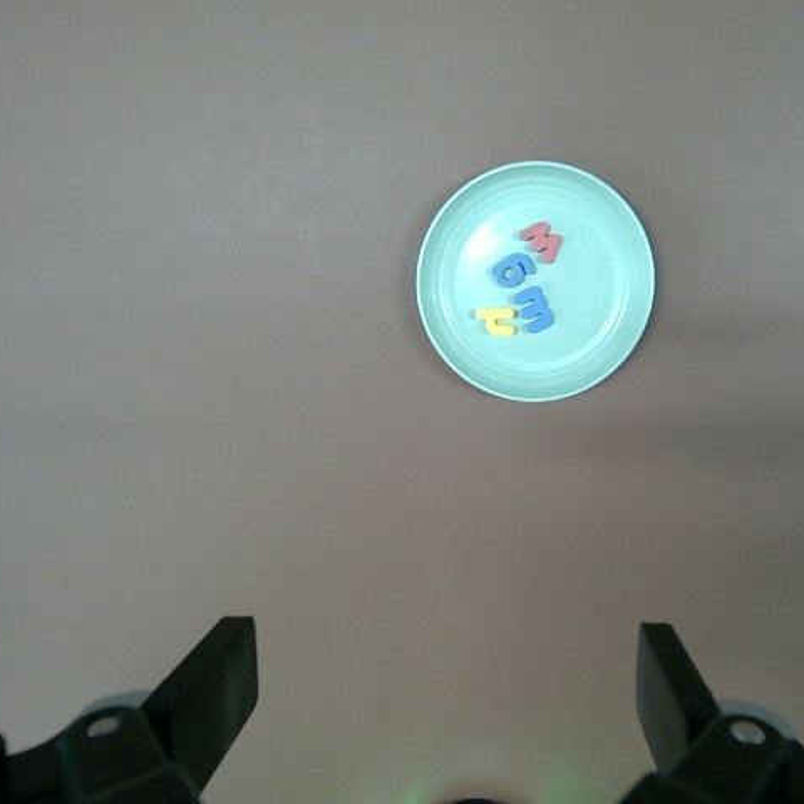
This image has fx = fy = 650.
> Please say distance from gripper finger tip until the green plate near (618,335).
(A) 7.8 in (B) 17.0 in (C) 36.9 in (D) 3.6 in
B
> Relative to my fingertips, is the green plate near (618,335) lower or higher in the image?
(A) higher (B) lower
A
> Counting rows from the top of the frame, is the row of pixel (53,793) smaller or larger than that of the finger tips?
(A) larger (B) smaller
A
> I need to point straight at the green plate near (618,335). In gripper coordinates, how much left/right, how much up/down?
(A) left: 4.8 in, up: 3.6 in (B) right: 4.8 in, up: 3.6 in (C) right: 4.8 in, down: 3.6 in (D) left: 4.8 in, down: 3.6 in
B
